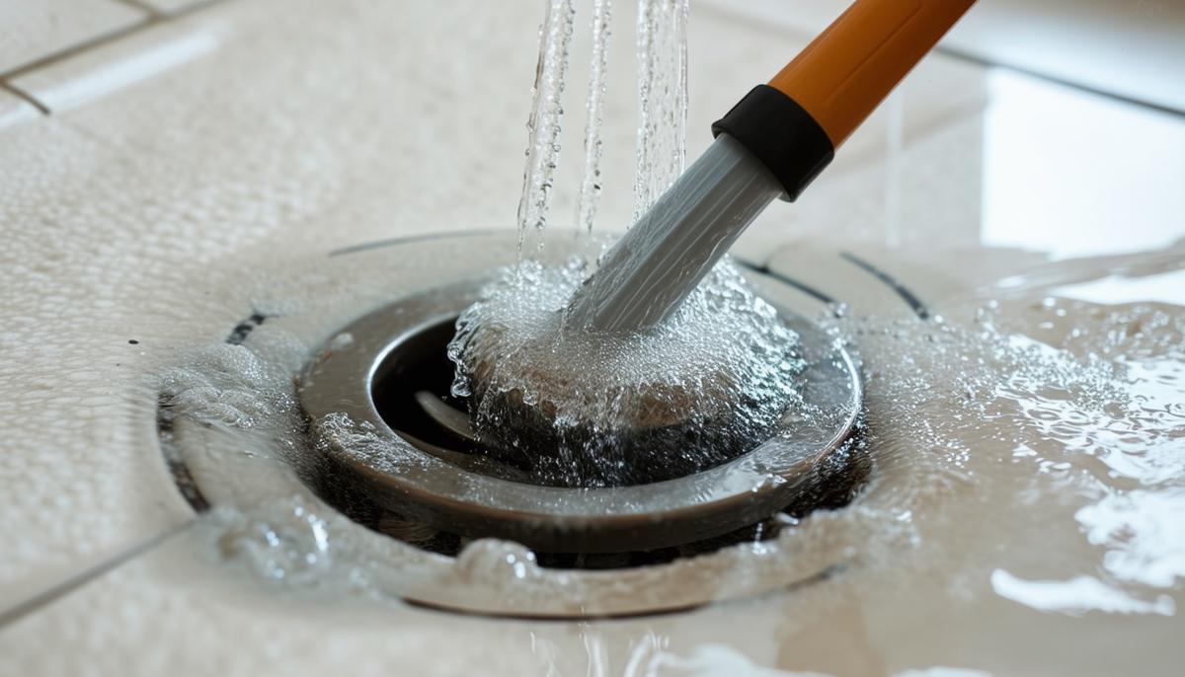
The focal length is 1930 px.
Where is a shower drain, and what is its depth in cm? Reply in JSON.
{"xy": [446, 482], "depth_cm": 37.8}
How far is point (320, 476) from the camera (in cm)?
38.5
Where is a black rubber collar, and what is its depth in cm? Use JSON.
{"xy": [778, 136], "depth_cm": 37.1}
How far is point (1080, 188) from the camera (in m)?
0.491
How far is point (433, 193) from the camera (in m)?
0.493
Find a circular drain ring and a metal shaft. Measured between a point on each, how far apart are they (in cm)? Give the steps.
Circular drain ring: pixel (568, 508), depth ≈ 36.9 cm
Metal shaft: pixel (676, 241), depth ≈ 38.9 cm
Offset in the image plane ≈ 5.6 cm
Depth offset = 38.9 - 36.9 = 2.0 cm
Straight-line distance = sqrt(offset in the image plane^2 + depth offset^2) = sqrt(5.6^2 + 2.0^2) = 5.9 cm
